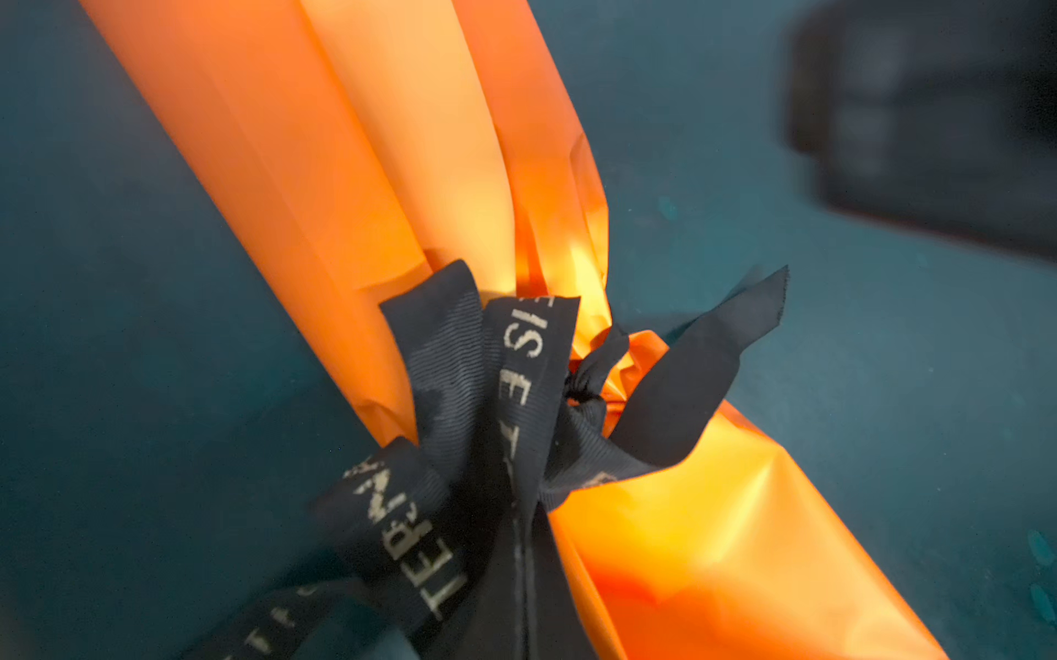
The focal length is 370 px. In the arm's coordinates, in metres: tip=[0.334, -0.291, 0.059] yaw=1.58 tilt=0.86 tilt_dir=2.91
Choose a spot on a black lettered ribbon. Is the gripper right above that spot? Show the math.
Black lettered ribbon: pixel (514, 401)
Spot straight below the gripper: (484, 514)
Offset right in the picture ≈ -0.007 m (as if seen from straight overhead; perspective puts the point's pixel right of the landing spot)
Offset up in the picture ≈ 0.029 m
Picture right, in the arm's axes = (cos(yaw), sin(yaw)) = (cos(1.58), sin(1.58)) = (-0.009, 1.000)
Picture up, in the arm's axes = (-sin(yaw), cos(yaw)) = (-1.000, -0.009)
Move = offset right × picture right + offset up × picture up = -0.007 × (-0.009, 1.000) + 0.029 × (-1.000, -0.009) = (-0.029, -0.007) m
Target = tip + move = (0.334, -0.291) + (-0.029, -0.007) = (0.305, -0.298) m
Length of the move = √((-0.029)² + (-0.007)²) = 0.030 m
Lined up (within 0.02 m)? 0.030 ≥ 0.02, so no
